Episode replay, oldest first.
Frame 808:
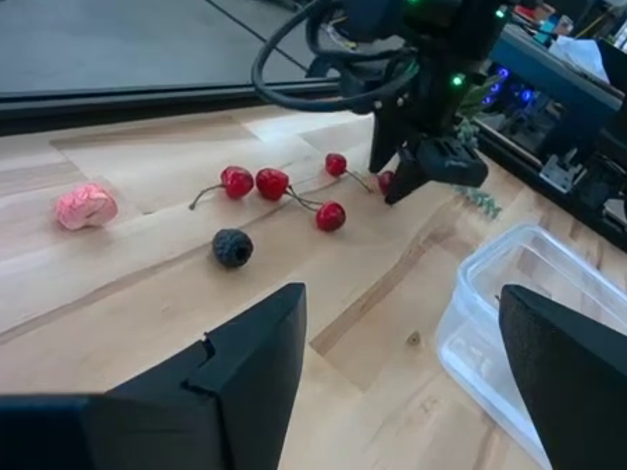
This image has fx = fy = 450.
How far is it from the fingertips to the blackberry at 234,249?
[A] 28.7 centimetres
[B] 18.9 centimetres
B
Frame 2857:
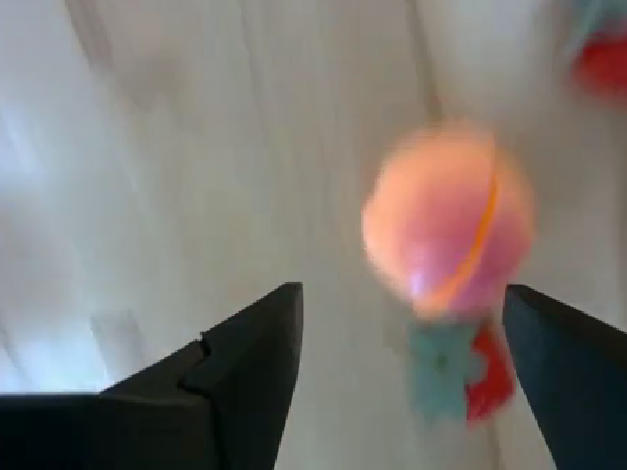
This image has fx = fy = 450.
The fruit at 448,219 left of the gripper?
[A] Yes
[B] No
B
